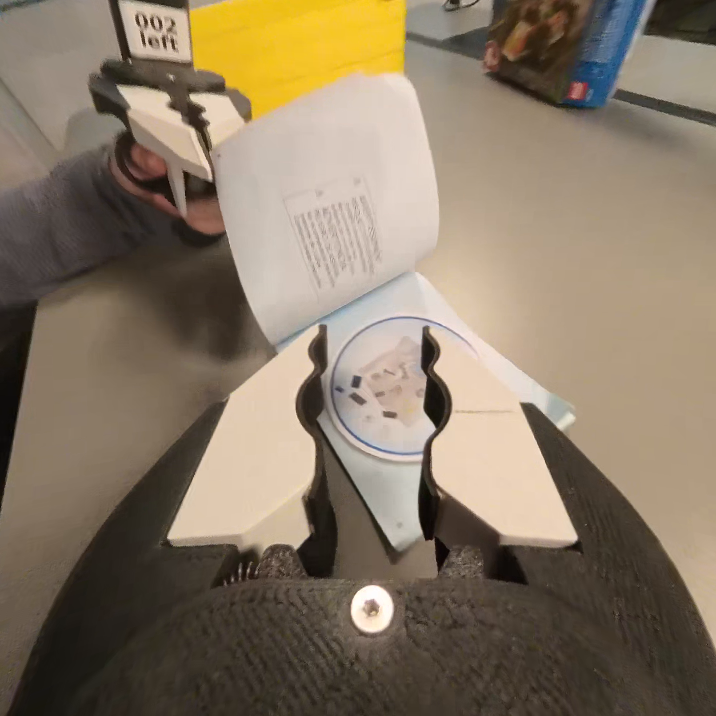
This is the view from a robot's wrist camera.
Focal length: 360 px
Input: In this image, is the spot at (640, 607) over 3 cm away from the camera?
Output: yes
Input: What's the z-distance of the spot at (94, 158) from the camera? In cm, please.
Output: 28.7 cm
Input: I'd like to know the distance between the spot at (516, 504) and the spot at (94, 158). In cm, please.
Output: 36.7 cm
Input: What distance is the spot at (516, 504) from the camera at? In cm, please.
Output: 6.7 cm
